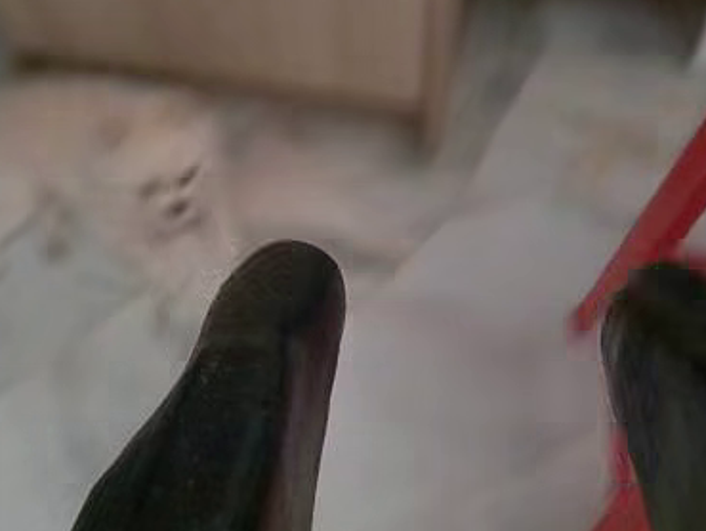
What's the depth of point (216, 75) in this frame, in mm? About 985 millimetres from the camera.
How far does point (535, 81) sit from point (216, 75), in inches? It's about 17 inches.
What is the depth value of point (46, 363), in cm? 87 centimetres, roughly.
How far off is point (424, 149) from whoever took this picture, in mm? Around 1010 millimetres.
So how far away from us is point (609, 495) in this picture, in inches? It's 30 inches away.
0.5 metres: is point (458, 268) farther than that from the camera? Yes
